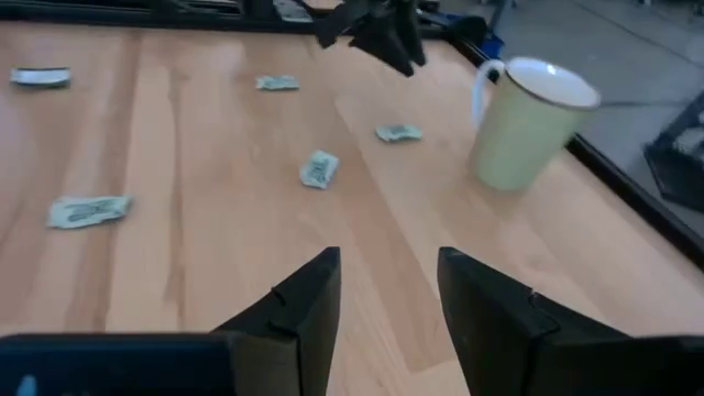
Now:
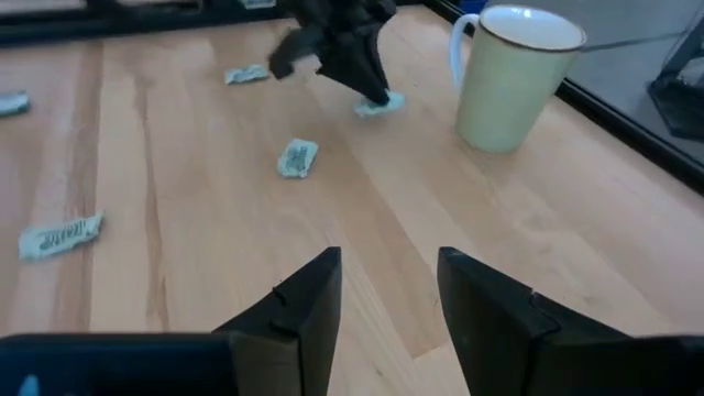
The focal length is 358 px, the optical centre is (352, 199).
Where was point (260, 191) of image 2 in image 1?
[281, 196]
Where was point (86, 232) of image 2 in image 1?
[114, 210]
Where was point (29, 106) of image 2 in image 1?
[70, 82]
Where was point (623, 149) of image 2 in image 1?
[620, 205]
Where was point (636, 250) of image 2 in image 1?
[624, 301]
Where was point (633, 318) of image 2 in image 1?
hidden
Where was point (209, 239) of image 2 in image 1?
[229, 234]
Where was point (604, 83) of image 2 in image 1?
[604, 138]
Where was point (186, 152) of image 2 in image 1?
[214, 148]
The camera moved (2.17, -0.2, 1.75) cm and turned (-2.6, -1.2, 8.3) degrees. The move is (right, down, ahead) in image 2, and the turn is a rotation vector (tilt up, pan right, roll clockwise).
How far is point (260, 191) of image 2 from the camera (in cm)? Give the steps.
In image 1: (281, 196)
Lens distortion: small
With the camera's turn undone = (281, 196) rotated by (2.6, 1.2, -8.3) degrees = (288, 190)
Parallax in x = 288 - 260 = 28 px
Pixels from centre = 288 - 352 = -64 px
Depth = (focal length * move right - pixels from centre * move ahead) / parallax = (358 * 2.17 - (-64) * 1.75) / 28 = (776.86 - (-112)) / 28 = 888.86 / 28 = 31.7 cm
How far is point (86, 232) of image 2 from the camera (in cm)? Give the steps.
In image 1: (114, 210)
Lens distortion: small
With the camera's turn undone = (114, 210) rotated by (2.6, 1.2, -8.3) degrees = (128, 227)
Parallax in x = 128 - 86 = 42 px
Pixels from centre = 128 - 352 = -224 px
Depth = (focal length * move right - pixels from centre * move ahead) / parallax = (358 * 2.17 - (-224) * 1.75) / 42 = (776.86 - (-392)) / 42 = 1168.86 / 42 = 27.8 cm
